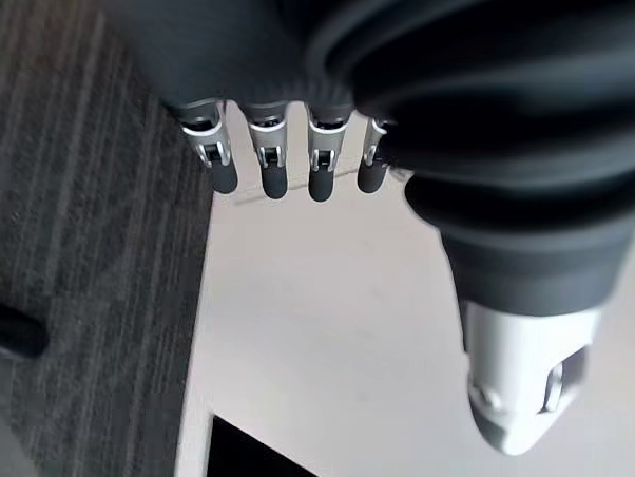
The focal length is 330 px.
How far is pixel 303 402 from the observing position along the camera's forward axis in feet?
1.502

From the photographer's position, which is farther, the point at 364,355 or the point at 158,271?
the point at 158,271

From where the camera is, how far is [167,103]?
109 millimetres

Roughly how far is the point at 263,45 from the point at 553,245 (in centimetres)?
6.6

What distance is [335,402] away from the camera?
419 mm

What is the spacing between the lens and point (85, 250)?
595 mm

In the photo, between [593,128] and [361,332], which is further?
[361,332]

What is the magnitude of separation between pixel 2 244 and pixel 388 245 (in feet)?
1.919

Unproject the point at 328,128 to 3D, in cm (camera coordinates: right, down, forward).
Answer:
(0.5, -4.5, 13.9)

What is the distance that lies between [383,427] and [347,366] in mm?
82

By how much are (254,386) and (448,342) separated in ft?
1.139

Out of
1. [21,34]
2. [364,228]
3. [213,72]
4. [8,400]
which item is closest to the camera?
[213,72]

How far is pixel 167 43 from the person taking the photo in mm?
75

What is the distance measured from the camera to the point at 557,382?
65mm

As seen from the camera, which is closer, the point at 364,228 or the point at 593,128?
the point at 593,128

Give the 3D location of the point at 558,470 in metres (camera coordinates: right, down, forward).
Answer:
(0.194, 0.186, 0.250)

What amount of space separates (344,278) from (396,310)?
0.093 m

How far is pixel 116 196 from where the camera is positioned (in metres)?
0.639

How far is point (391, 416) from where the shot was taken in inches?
14.22

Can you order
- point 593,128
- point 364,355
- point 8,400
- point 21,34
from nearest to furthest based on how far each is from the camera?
point 593,128
point 364,355
point 8,400
point 21,34

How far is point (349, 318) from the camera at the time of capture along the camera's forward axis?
1.423ft

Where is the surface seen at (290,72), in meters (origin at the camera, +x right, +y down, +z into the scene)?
(-0.006, -0.037, 0.077)

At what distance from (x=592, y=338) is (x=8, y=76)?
0.834m
